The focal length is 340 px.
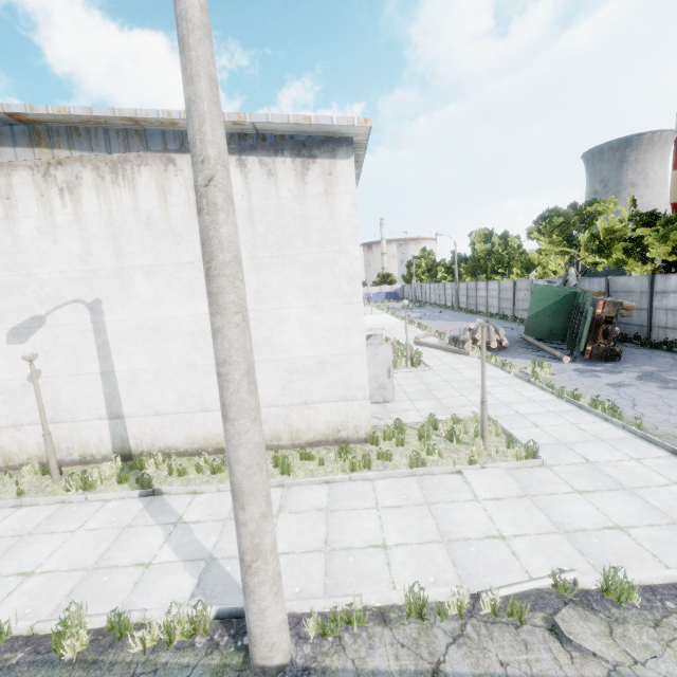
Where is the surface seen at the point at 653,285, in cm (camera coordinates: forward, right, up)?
(1845, 1716, 291)

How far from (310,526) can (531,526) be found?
3.93 metres

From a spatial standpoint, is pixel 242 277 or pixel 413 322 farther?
pixel 413 322

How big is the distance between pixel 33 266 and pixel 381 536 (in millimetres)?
10444

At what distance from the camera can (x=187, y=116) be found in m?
3.12

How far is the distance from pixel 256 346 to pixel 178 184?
14.6 feet

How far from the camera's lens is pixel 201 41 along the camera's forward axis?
303 cm

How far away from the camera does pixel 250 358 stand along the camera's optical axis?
351 centimetres

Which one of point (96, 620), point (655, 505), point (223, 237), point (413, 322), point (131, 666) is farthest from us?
point (413, 322)

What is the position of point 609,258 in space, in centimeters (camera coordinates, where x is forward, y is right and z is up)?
(2750, 2204, 649)

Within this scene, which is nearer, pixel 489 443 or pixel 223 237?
pixel 223 237

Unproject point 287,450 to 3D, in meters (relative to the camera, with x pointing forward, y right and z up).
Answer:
(9.46, -1.43, -3.12)

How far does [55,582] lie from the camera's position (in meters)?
5.51

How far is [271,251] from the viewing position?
868 centimetres

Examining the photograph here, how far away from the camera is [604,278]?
70.5 ft

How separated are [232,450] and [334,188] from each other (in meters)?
7.05

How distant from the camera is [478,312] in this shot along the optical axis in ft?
128

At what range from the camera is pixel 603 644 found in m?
3.95

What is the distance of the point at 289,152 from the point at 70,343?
756 centimetres

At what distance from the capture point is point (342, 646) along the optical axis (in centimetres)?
419

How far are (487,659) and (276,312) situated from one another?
745 centimetres

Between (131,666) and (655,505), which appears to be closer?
(131,666)

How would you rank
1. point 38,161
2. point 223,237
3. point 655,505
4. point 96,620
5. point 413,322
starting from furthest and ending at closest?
point 413,322
point 38,161
point 655,505
point 96,620
point 223,237
